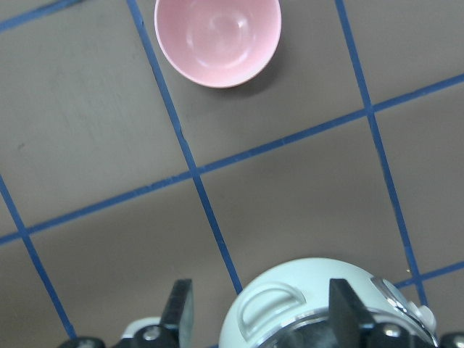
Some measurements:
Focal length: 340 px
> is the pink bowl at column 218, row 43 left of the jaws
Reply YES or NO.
YES
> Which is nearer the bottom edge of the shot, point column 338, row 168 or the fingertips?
the fingertips
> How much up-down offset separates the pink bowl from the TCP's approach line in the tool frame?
7.5 inches up
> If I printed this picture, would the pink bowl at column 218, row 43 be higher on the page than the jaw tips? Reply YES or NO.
YES
